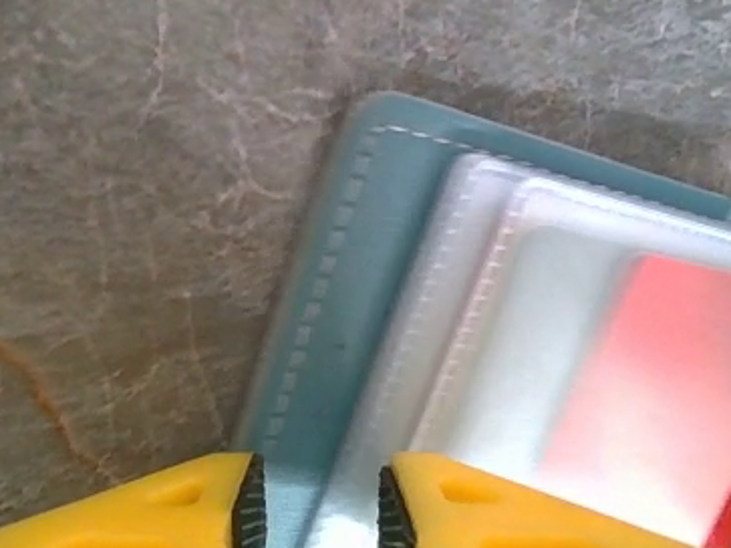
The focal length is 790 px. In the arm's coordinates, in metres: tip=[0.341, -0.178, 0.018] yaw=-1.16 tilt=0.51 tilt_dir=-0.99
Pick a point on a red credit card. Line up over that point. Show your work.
Red credit card: pixel (725, 416)
Going straight down, the gripper lands at: (299, 461)
Offset right in the image ~ 0.064 m
Offset up in the image ~ -0.008 m (measured in the arm's xy plane; from this camera angle, the point appears above the landing spot)
Image right, in the arm's axes = (cos(yaw), sin(yaw)) = (cos(-1.16), sin(-1.16)) = (0.399, -0.917)
Image up, in the arm's axes = (-sin(yaw), cos(yaw)) = (0.917, 0.399)
Move = offset right * image right + offset up * image up = 0.064 * (0.399, -0.917) + (-0.008) * (0.917, 0.399) = (0.018, -0.062) m
New position = tip + move = (0.341, -0.178) + (0.018, -0.062) = (0.359, -0.240) m
Distance to move = sqrt(0.018**2 + (-0.062)**2) = 0.065 m
Lined up already (within 0.02 m)? 0.065 >= 0.02, so no
